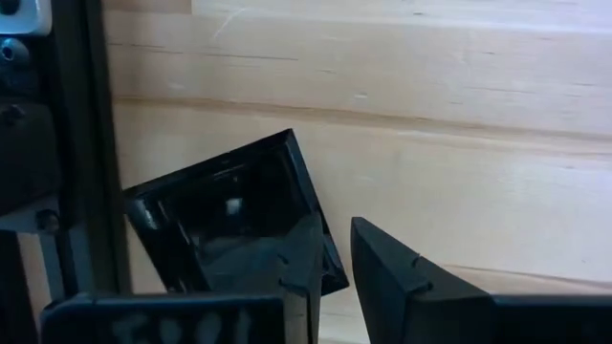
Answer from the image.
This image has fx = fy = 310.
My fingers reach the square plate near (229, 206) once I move 0.040 m to the left, 0.004 m up and 0.010 m forward.
